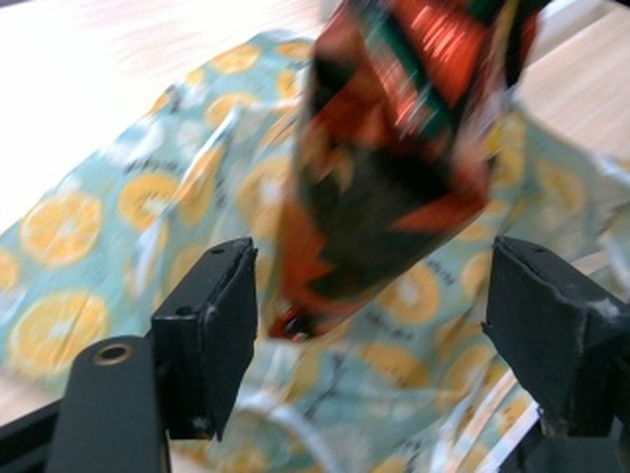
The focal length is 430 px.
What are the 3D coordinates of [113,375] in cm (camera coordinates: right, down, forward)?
(-2.9, 2.0, 6.4)

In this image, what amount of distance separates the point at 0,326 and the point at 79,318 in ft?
0.138

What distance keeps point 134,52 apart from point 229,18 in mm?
110

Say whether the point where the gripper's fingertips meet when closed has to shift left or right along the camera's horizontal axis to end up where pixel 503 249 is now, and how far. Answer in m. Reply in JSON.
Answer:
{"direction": "right", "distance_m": 0.025}

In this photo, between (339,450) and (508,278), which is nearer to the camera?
(508,278)

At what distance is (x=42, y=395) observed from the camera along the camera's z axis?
23.7 cm

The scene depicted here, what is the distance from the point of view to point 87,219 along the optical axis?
28.4 centimetres

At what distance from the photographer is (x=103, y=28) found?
0.450 metres

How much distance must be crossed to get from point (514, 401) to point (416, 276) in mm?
95

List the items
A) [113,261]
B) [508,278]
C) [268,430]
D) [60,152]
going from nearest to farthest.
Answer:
1. [508,278]
2. [268,430]
3. [113,261]
4. [60,152]

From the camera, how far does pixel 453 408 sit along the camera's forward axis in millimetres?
233

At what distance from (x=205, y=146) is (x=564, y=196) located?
280 mm

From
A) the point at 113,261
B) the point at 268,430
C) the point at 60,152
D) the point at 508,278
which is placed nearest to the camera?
the point at 508,278

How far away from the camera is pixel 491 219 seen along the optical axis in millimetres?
319

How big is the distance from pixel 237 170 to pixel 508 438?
0.244m

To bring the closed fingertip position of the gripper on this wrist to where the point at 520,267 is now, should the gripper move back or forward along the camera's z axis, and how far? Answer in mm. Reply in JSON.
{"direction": "back", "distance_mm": 29}

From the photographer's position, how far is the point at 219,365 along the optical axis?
0.077 meters

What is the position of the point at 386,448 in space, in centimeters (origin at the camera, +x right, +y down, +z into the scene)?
(3.8, 11.1, 22.1)

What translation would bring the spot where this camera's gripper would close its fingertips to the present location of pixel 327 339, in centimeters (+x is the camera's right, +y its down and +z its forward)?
(-0.9, 5.3, 14.0)

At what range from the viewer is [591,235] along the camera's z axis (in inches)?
12.15

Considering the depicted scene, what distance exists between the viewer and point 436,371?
0.806 ft

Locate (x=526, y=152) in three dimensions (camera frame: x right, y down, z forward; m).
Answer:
(0.180, -0.071, 0.353)

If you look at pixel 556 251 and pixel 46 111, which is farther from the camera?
pixel 46 111

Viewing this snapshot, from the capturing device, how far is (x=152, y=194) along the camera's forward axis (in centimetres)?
29.6

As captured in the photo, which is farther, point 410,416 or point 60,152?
point 60,152

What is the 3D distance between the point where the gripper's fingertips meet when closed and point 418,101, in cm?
4.7

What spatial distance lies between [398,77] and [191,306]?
8.3cm
